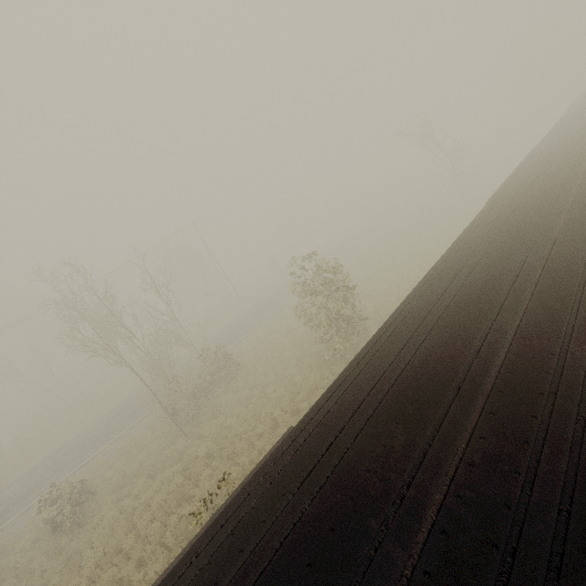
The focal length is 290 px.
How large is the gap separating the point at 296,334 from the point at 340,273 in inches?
295

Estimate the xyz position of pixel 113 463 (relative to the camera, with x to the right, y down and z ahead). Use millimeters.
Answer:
(-10746, 10199, 17500)

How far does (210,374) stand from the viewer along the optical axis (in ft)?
63.9

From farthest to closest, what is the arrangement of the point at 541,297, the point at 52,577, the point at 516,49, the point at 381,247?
1. the point at 516,49
2. the point at 381,247
3. the point at 52,577
4. the point at 541,297

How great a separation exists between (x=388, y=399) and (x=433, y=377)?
0.66 meters

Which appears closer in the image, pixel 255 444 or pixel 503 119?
pixel 255 444

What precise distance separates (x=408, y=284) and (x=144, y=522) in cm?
1836

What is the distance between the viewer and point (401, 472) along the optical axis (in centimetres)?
300

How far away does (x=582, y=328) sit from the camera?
3.70m

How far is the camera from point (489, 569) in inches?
85.7

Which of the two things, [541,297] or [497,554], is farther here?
[541,297]

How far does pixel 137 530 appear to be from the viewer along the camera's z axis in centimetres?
1204

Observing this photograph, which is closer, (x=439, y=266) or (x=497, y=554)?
(x=497, y=554)

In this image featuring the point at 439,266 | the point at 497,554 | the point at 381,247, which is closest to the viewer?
the point at 497,554

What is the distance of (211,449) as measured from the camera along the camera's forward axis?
547 inches

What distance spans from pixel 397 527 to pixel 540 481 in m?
1.29

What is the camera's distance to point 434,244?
2388cm

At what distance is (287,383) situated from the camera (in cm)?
1620
